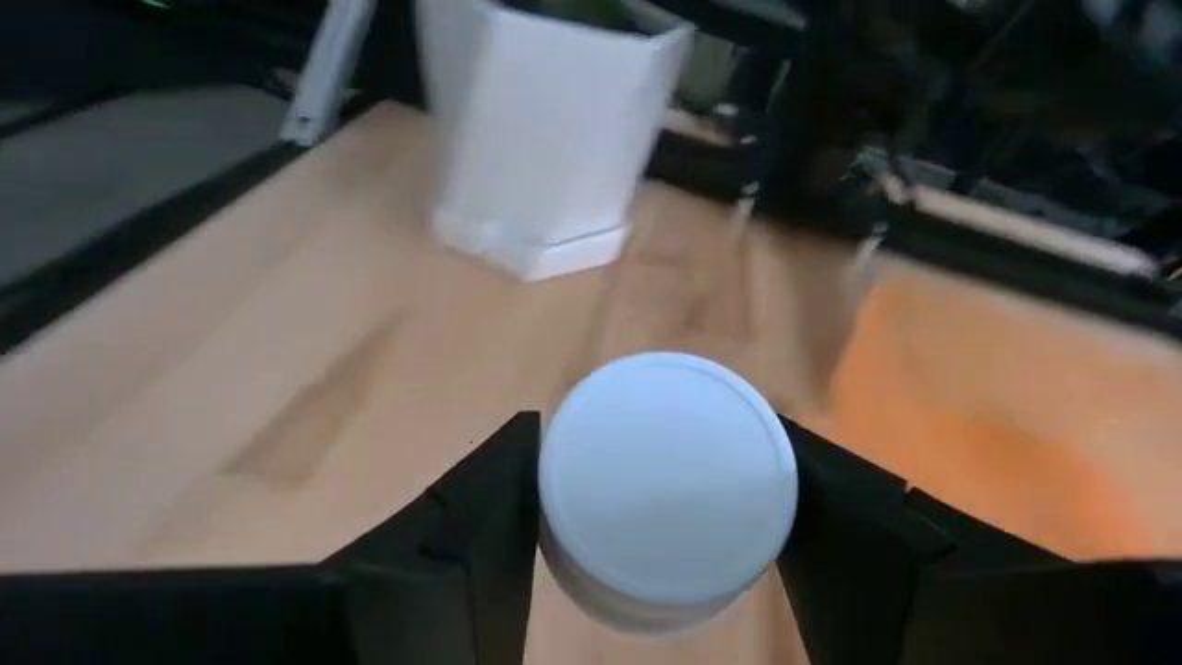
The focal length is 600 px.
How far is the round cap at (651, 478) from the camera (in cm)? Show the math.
Physical size ≈ 3.6 cm
Edge pixels: (540, 478), (796, 478)
Size in pixels = 796 - 540 = 256 px
Distance from the camera = focal length * physical size / size in pixels = 600 * 3.6 / 256 = 8.4 cm
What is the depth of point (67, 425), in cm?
22.1
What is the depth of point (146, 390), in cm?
24.1
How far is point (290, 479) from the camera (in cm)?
22.7
